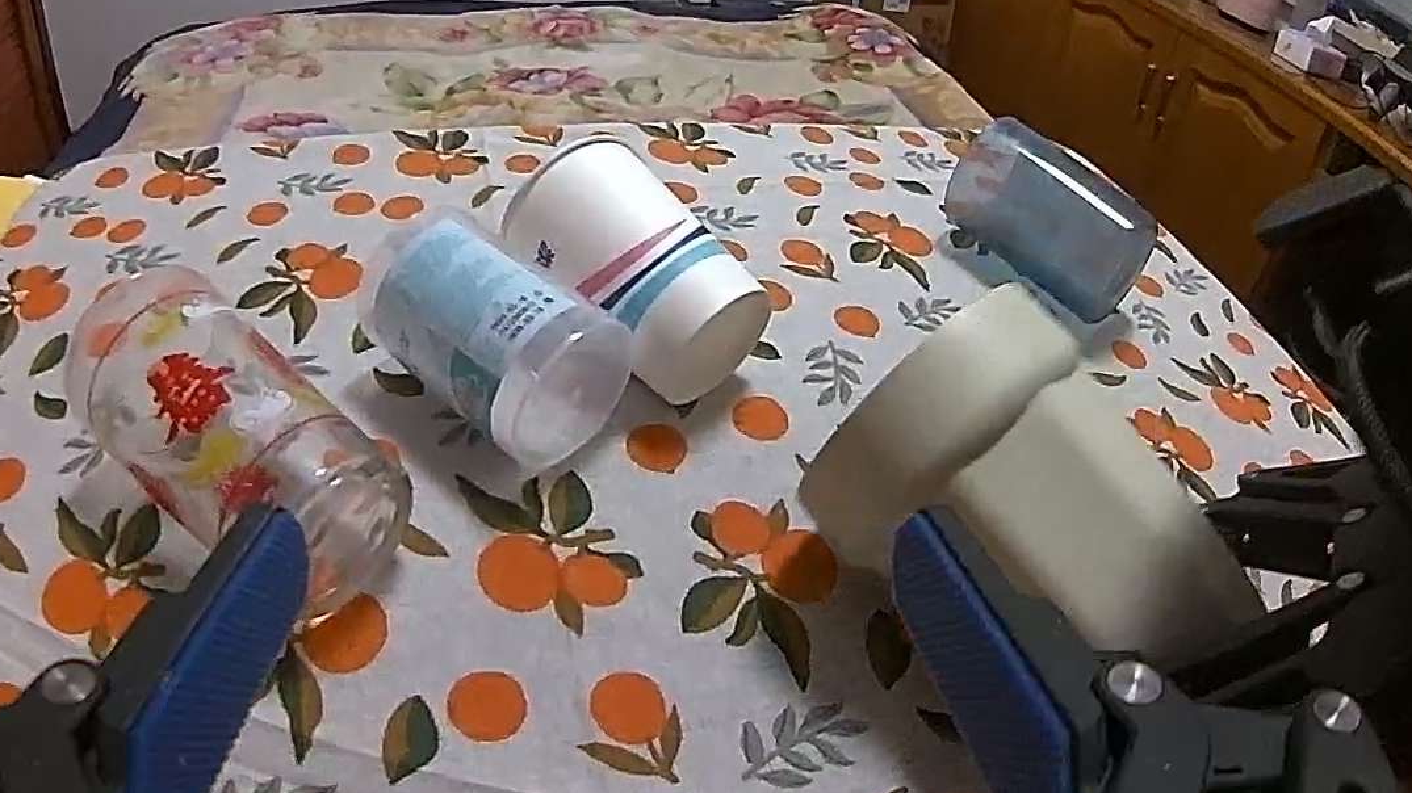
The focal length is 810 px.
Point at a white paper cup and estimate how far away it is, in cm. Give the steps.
Pixel: (591, 218)
Opposite edges: (539, 169), (739, 363)
Size in the image = √((739 − 539)² + (363 − 169)²) = 279 px
True size ≈ 9.9 cm
Distance = focal length × true size / size in the image = 810 × 9.9 / 279 = 28.7 cm
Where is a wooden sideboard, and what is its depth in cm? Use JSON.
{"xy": [1102, 58], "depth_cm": 143.4}
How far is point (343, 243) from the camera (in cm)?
34.7
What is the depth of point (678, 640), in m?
0.211
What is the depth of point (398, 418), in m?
0.269
